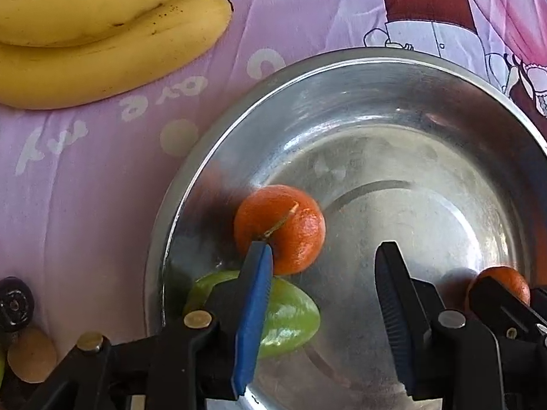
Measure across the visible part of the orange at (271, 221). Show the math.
Actual span ≈ 3.5 cm
Edge pixels: (241, 204), (320, 251)
Apparent span = √((320 − 241)² + (251 − 204)²) = 92 px
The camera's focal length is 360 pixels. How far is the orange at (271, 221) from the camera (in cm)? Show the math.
Distance = focal length × actual span / apparent span = 360 × 3.5 / 92 = 13.7 cm
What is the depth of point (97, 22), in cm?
11.7
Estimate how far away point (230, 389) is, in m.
0.06
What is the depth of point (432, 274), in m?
0.18
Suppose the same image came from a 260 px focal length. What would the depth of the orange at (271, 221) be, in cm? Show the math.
Distance = focal length × actual span / apparent span = 260 × 3.5 / 92 = 9.9 cm
